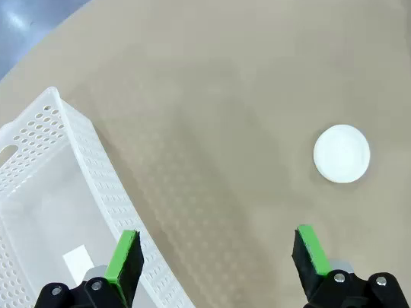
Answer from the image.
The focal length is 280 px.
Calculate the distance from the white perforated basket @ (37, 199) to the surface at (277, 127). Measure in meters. 0.277 meters.
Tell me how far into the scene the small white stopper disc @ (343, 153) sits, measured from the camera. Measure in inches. 9.1 inches.
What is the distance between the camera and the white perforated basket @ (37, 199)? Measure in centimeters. 27.9 centimeters.
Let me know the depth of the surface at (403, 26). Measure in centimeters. 24.5 centimeters.
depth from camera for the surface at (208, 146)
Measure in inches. 10.2 inches.
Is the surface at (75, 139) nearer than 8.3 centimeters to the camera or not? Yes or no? No.
